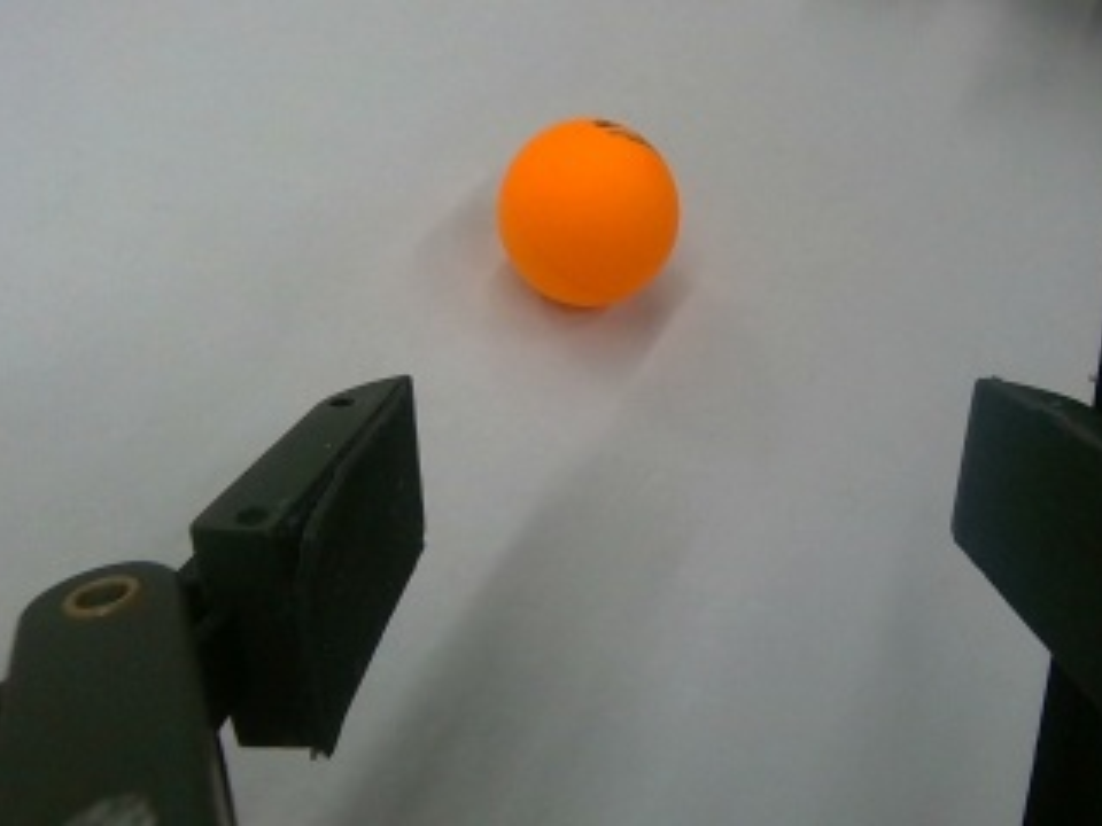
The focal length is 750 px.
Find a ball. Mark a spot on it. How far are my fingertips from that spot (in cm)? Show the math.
Where the fingertips would meet: at (680, 426), depth ≈ 11.2 cm
Ball: at (587, 208), depth ≈ 15.0 cm
Forward = object depth - fingertip depth = 15.0 - 11.2 = 3.8 cm
Right of the fingertips ≈ -1.5 cm
Down from the fingertips ≈ -4.3 cm
Distance = sqrt(forward^2 + right^2 + down^2) = sqrt(3.8^2 + (-1.5)^2 + (-4.3)^2) = 5.9 cm
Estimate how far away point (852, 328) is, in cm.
19.1
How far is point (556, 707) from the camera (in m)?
0.14
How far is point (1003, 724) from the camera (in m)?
0.15
